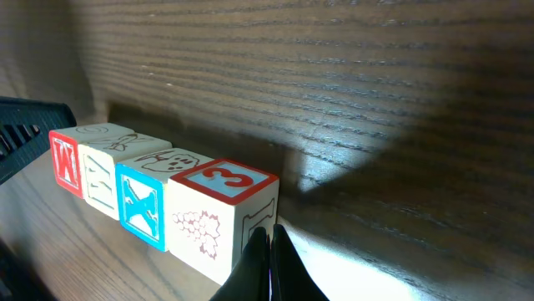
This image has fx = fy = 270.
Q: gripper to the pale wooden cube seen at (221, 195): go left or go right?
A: left
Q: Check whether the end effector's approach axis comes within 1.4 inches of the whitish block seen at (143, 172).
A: No.
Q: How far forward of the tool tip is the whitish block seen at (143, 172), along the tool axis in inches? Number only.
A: 0.6
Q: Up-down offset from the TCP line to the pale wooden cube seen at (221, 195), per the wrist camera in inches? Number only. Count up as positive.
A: +0.9
